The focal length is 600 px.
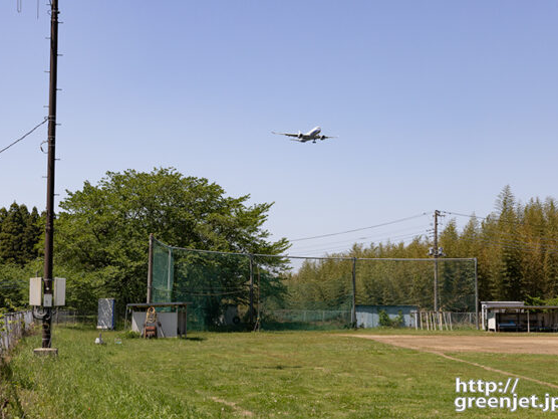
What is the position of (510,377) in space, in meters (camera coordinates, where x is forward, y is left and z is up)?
(14.98, -5.76, -4.17)

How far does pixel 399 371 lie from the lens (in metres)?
16.1

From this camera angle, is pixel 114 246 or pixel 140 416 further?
pixel 114 246

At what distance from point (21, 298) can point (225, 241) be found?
2072 centimetres

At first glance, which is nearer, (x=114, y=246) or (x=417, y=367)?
(x=417, y=367)

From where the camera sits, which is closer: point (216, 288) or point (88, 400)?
point (88, 400)

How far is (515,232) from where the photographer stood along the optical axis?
60067 millimetres

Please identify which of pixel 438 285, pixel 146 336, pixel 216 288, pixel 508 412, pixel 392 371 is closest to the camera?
pixel 508 412

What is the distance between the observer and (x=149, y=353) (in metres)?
20.3

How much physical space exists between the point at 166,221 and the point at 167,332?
20325 mm

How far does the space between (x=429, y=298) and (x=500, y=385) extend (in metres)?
34.7

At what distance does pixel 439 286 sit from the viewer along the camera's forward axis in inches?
1878

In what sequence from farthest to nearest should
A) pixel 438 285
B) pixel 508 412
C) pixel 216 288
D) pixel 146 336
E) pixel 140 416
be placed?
1. pixel 438 285
2. pixel 216 288
3. pixel 146 336
4. pixel 508 412
5. pixel 140 416

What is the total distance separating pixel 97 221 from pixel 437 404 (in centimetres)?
4008

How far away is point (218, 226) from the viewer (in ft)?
160

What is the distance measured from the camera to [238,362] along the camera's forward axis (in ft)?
59.2

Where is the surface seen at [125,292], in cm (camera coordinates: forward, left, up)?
(4626, 1183, -644)

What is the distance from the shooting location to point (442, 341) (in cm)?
2968

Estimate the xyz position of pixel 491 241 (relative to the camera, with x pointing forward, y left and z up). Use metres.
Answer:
(58.70, -20.72, -3.14)

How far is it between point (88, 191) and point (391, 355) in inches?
1372

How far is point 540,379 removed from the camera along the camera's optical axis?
48.4ft

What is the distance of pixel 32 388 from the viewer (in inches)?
422

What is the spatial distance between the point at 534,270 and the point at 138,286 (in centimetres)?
3726
